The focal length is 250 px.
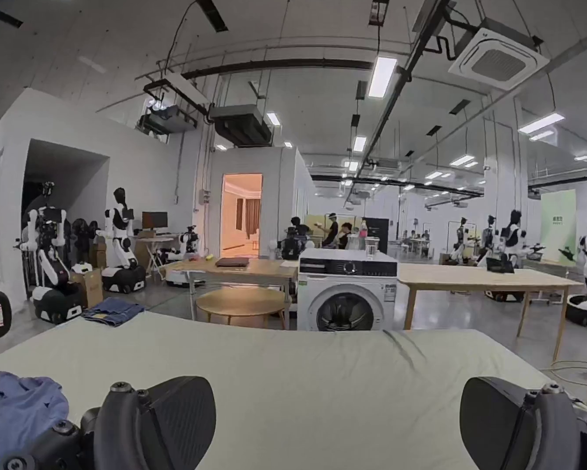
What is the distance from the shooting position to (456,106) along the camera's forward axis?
5984 mm

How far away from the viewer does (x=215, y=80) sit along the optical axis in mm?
5477

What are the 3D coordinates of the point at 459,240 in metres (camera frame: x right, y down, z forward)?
(4.292, 0.068, 5.520)

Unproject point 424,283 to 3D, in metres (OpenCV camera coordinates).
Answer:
(0.754, 0.273, 1.286)

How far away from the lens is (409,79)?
134.46 inches

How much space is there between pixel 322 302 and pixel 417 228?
23.656ft

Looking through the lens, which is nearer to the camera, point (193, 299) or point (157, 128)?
point (193, 299)

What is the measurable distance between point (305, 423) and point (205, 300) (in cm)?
158.2

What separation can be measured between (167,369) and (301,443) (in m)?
0.492

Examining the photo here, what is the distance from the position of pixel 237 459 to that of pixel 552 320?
13.019 feet

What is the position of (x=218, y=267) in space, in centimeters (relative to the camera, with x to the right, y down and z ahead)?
(-52.0, 21.0, 166.9)

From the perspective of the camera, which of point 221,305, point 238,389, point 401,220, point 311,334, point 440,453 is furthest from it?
point 401,220

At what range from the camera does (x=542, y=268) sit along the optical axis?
2.756m

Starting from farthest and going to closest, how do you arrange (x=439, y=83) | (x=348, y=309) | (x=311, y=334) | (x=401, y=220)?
(x=401, y=220) > (x=439, y=83) > (x=348, y=309) > (x=311, y=334)

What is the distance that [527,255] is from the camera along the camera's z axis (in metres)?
2.870

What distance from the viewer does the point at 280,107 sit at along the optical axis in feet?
25.128

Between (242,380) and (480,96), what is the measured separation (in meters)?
8.066

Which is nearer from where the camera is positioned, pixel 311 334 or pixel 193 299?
pixel 311 334

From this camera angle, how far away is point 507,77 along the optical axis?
2.037m

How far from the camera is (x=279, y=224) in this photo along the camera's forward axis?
6.501 m

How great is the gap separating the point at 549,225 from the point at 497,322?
281.0cm

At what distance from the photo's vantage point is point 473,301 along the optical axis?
3.213 metres

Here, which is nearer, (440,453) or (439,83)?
(440,453)
